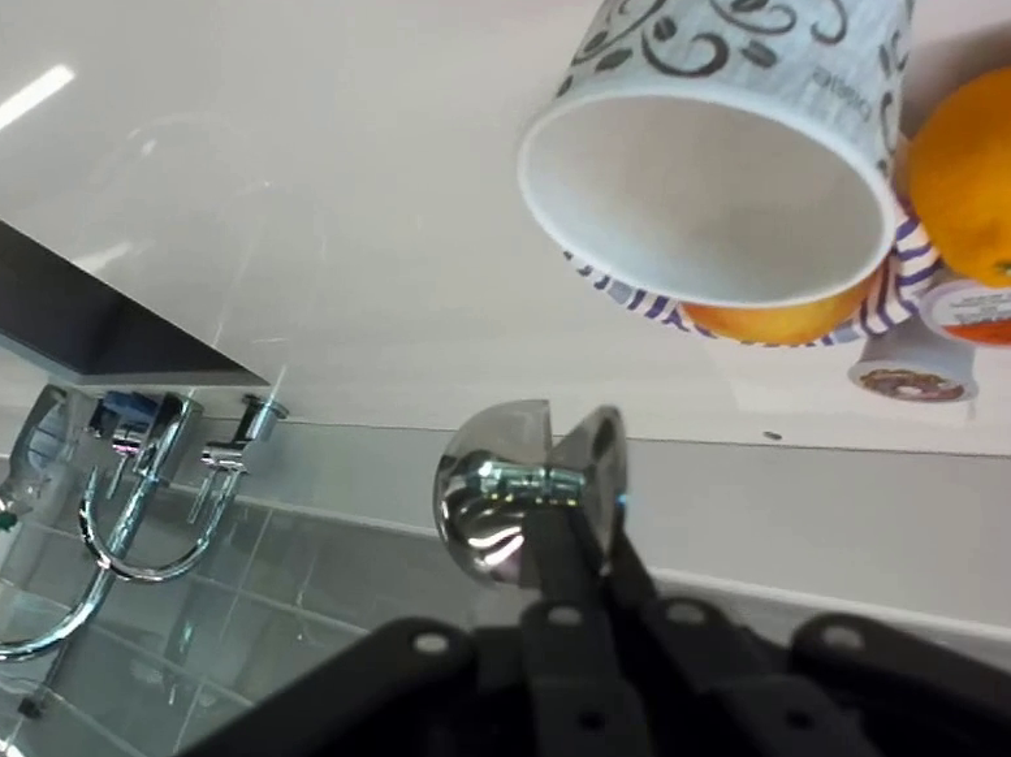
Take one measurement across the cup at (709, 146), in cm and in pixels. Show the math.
True size ≈ 7.9 cm
Endpoints: (521, 146), (898, 146)
Size in pixels = 898 - 521 = 377 px
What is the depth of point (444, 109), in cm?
41.0
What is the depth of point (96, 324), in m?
0.972
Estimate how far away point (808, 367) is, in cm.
50.7
